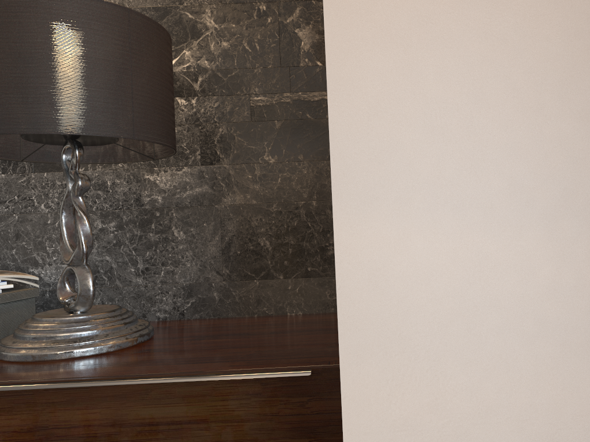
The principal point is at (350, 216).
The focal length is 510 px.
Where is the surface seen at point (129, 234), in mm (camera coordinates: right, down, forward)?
(-802, 68, 1842)

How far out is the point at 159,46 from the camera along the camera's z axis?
1.48 metres

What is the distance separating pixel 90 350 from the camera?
1.34 m

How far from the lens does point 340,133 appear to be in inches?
35.0

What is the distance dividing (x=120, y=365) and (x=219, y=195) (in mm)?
756

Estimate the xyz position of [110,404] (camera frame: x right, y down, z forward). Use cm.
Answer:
(-54, 42, 114)

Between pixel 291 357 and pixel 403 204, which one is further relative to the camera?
pixel 291 357

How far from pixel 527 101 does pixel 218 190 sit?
48.5 inches

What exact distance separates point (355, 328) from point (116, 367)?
0.69m

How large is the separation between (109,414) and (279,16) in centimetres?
141

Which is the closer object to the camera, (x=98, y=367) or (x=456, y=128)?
(x=456, y=128)

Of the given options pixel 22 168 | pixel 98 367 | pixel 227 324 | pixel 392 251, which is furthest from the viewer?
pixel 22 168

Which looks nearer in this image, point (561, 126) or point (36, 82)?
point (561, 126)

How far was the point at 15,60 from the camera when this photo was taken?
1231 mm

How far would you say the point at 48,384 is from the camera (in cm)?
112

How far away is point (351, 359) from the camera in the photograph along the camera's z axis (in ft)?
2.90

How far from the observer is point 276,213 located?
6.07ft

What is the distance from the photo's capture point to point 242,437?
1139 millimetres

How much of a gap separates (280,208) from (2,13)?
3.19 ft

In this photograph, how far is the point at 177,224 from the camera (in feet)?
6.05

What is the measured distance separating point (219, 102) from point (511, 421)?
145 cm

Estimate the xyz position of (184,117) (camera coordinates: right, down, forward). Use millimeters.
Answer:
(-608, -361, 1851)

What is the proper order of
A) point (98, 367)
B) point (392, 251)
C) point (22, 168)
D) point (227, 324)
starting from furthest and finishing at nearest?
point (22, 168) > point (227, 324) > point (98, 367) > point (392, 251)
